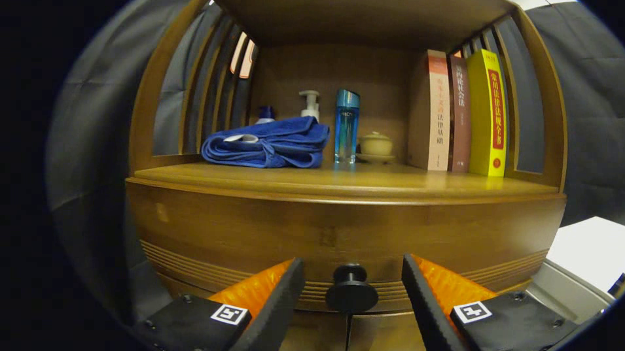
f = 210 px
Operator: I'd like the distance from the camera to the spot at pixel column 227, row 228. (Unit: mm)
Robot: I'd estimate 175mm.
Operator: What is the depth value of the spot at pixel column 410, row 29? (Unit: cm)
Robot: Roughly 35cm from the viewpoint.
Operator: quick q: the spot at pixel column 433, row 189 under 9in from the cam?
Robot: yes
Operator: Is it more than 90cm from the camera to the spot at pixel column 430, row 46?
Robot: no
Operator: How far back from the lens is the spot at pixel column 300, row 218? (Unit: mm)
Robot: Roughly 165mm from the viewpoint.
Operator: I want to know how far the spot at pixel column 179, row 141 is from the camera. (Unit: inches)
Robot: Depth: 12in.
